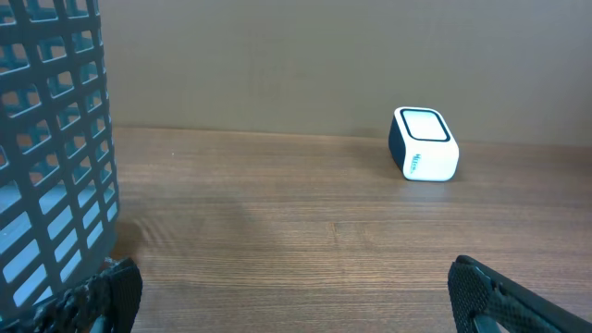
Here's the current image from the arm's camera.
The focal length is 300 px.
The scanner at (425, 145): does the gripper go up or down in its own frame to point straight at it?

Down

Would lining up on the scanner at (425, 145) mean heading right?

Yes

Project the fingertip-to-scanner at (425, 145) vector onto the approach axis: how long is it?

369 millimetres

